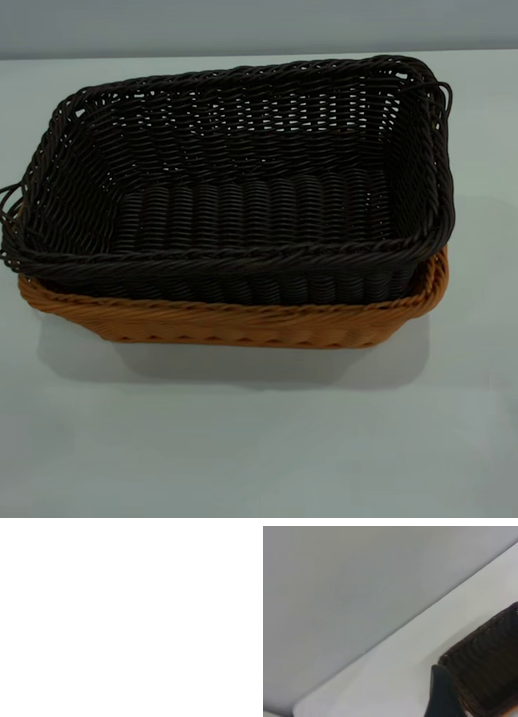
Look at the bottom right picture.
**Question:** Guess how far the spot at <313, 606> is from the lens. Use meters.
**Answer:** 0.590 meters.

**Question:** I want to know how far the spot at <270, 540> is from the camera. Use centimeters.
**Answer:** 43.2 centimeters.

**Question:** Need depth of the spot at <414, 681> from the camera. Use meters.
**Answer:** 0.765 meters.

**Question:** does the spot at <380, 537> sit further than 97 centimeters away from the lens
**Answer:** No.

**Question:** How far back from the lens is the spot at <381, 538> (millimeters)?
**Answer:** 553 millimeters.

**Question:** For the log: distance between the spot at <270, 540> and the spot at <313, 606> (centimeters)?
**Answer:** 19.1 centimeters.

